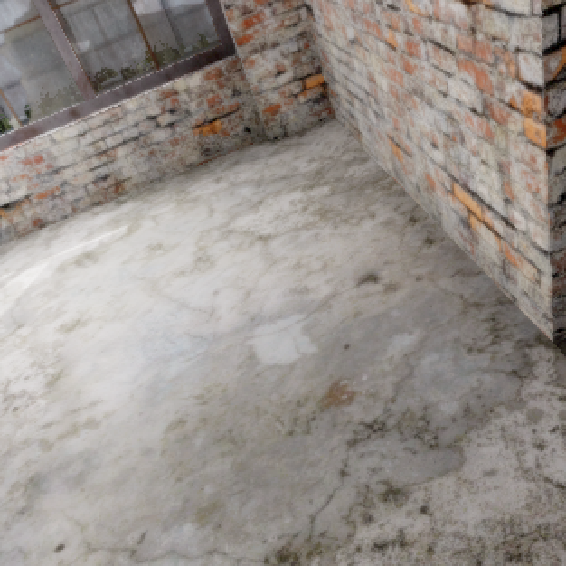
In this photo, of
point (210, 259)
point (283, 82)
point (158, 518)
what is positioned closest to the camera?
point (158, 518)

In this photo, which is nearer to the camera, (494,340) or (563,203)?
(563,203)

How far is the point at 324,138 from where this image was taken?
16.6ft

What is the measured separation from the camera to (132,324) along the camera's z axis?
11.5 ft

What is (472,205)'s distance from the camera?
8.76 ft

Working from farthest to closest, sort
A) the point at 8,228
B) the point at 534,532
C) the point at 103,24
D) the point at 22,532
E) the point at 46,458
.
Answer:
the point at 103,24, the point at 8,228, the point at 46,458, the point at 22,532, the point at 534,532

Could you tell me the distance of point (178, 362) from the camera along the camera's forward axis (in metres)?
3.02

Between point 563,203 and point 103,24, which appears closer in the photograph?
point 563,203

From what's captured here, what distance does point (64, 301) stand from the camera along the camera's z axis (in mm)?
4117

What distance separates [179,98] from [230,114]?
0.45 meters

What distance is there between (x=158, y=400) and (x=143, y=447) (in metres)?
0.31

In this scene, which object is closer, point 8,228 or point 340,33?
point 340,33

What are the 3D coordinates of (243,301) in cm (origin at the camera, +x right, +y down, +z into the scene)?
(-22, 13, 332)

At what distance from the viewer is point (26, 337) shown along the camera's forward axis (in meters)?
3.85

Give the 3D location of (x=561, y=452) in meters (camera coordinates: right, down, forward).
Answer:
(0.93, 0.57, 1.83)

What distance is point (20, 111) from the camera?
62.2ft

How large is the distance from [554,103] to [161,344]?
87.3 inches

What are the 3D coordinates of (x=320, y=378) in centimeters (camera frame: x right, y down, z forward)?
(17, 44, 254)

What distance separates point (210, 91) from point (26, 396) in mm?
3178

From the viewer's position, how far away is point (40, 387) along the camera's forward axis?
10.7ft

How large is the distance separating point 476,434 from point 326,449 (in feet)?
1.85

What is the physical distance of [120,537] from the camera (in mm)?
2132

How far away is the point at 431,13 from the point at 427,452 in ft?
5.59
